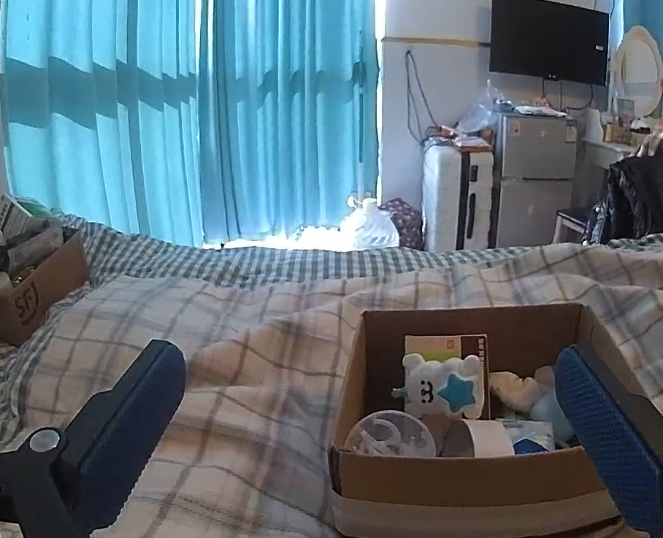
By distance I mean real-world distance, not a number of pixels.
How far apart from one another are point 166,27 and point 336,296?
154.4 centimetres

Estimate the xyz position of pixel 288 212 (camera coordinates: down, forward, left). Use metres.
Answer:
(-0.319, 2.521, 0.243)

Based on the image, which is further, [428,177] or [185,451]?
[428,177]

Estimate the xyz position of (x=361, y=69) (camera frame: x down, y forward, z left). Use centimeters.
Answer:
(-105.8, 222.2, -14.7)

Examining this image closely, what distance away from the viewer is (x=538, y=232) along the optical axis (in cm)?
202.5

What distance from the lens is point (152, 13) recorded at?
4.628 ft

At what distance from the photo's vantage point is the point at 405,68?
2118 millimetres

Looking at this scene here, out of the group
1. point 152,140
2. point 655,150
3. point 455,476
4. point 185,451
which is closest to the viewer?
point 455,476

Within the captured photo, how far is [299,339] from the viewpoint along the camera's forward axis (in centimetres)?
48.6

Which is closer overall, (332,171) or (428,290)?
(428,290)

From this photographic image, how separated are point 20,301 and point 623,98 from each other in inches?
106.46

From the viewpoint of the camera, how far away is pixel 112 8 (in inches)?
44.01

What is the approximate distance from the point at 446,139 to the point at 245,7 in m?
1.275

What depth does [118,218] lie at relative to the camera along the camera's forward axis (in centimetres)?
134.3

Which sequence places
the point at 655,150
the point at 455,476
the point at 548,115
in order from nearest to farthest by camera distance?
the point at 455,476
the point at 655,150
the point at 548,115

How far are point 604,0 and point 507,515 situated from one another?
270.6 centimetres

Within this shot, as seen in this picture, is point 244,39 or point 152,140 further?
point 244,39

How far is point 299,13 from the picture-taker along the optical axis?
2.075m

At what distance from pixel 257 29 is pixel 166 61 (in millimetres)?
718

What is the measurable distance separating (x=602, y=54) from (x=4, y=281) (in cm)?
269.6

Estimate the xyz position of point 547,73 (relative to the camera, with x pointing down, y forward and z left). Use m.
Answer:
(-1.020, 2.012, -1.139)

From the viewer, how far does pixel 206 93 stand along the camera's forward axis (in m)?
2.158

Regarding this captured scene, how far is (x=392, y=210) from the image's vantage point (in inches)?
84.30
